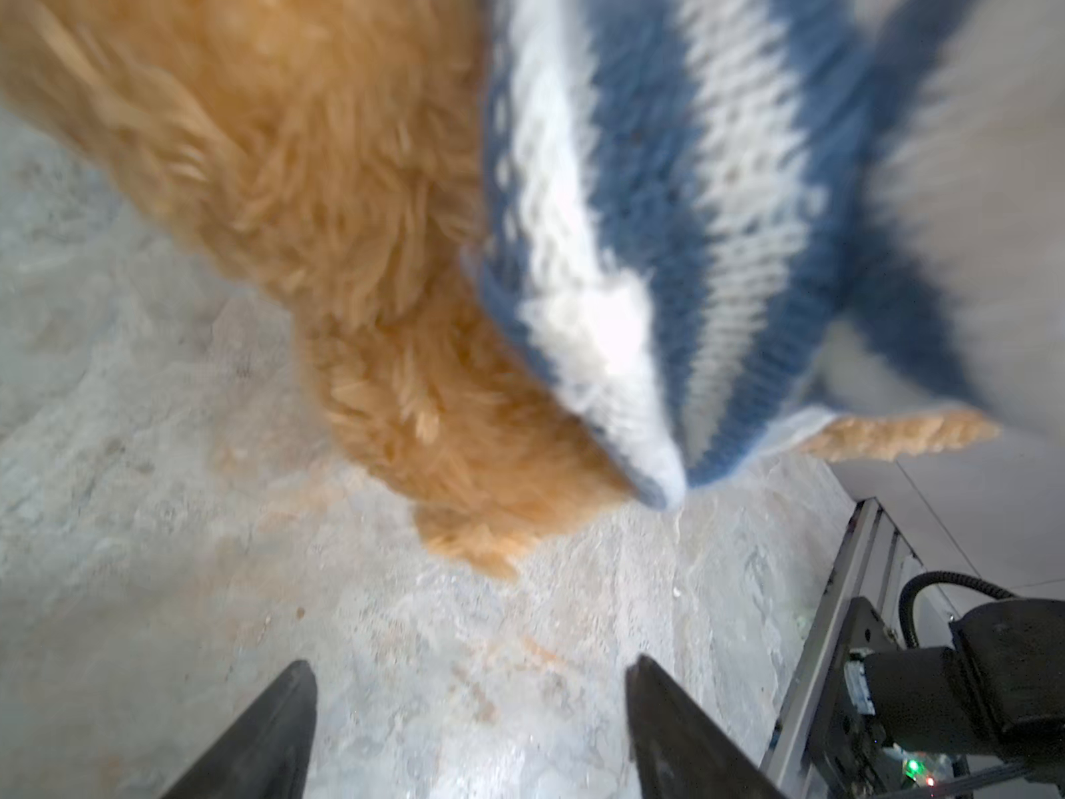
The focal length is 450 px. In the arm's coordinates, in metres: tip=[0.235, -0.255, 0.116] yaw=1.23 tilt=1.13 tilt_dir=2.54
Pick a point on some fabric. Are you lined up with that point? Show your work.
Fabric: pixel (711, 164)
Spot straight below the gripper: (325, 717)
Gap right in the image ≈ -0.017 m, ignoring height (the point only appears right of the landing spot because of the viewpoint)
Gap up in the image ≈ 0.036 m
Image right, in the arm's axes = (cos(yaw), sin(yaw)) = (cos(1.23), sin(1.23)) = (0.334, 0.942)
Image up, in the arm's axes = (-sin(yaw), cos(yaw)) = (-0.942, 0.334)
Move = gap right · image right + gap up · image up = -0.017 · (0.334, 0.942) + 0.036 · (-0.942, 0.334) = (-0.040, -0.004) m
Goal = tip + move = (0.235, -0.255) + (-0.040, -0.004) = (0.195, -0.259) m
Distance to move = √((-0.040)² + (-0.004)²) = 0.040 m
Lined up (within 0.02 m)? 0.040 ≥ 0.02, so no
